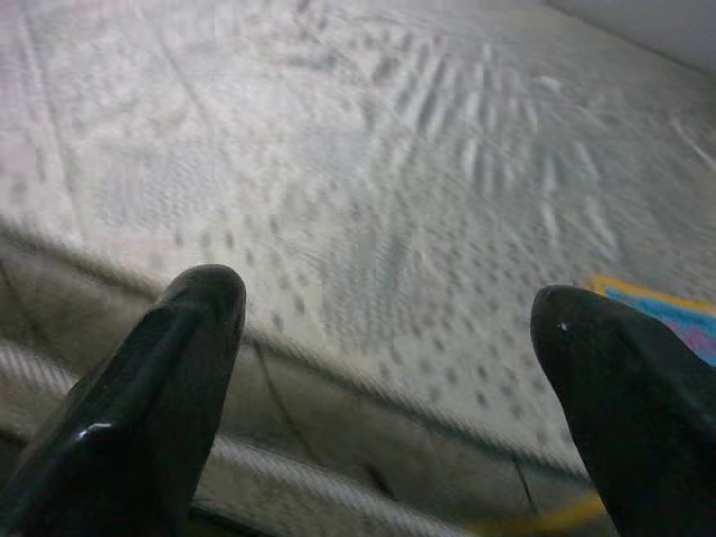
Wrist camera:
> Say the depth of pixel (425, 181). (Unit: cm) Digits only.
40.2
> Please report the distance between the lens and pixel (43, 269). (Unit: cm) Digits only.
23.6
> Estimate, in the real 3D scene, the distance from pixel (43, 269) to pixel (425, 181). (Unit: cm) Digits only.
28.8
